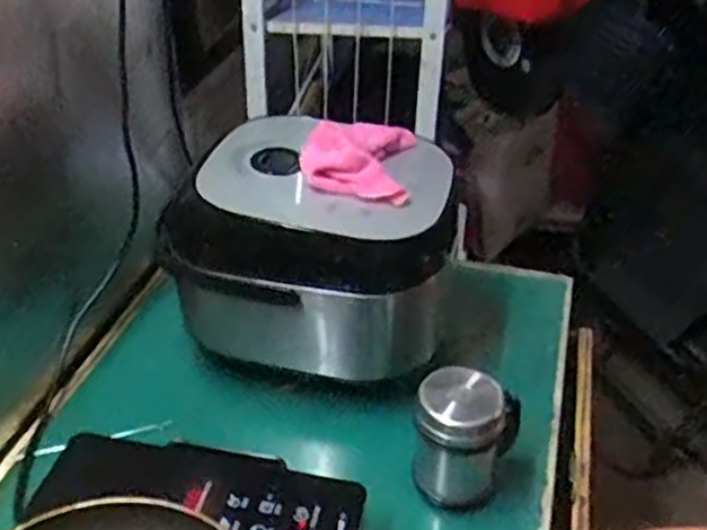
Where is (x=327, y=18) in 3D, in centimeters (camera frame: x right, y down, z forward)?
(-4.0, -37.9, 118.4)

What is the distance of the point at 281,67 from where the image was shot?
122.2cm

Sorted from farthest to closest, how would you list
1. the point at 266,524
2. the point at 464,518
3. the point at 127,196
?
the point at 127,196
the point at 464,518
the point at 266,524

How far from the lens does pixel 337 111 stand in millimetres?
1268

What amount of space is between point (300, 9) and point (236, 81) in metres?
0.176

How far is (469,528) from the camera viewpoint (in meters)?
0.858

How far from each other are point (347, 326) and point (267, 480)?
0.629 ft

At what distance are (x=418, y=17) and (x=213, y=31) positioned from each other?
347mm

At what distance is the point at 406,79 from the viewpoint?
1204 millimetres

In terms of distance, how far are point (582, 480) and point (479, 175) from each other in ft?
3.744

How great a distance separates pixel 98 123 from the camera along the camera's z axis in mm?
928

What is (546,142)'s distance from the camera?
1.693 meters

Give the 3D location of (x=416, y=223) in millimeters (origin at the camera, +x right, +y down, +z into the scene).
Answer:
(69, -45, 850)

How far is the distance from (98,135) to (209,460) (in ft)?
1.377

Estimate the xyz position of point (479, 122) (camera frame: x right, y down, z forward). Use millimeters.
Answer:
(301, -342, 1863)

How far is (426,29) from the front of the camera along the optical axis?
3.739 feet

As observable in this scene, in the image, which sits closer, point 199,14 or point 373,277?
point 373,277

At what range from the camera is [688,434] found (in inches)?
86.20

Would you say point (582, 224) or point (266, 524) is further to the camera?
point (582, 224)

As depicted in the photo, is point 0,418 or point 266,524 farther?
point 0,418

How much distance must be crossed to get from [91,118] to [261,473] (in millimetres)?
471

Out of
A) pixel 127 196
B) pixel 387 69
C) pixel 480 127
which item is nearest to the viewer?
pixel 127 196

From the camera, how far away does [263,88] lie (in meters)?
1.214
